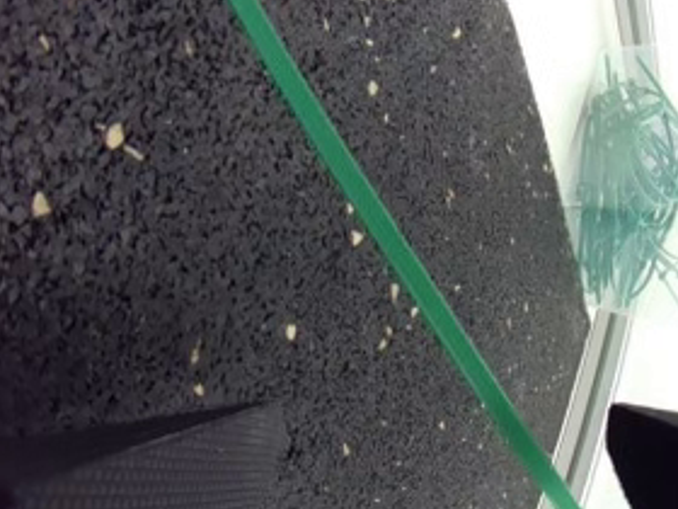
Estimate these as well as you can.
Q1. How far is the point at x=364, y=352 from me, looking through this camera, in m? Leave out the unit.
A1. 0.190

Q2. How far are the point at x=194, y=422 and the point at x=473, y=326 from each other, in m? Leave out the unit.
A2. 0.205

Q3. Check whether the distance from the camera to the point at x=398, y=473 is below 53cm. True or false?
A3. true

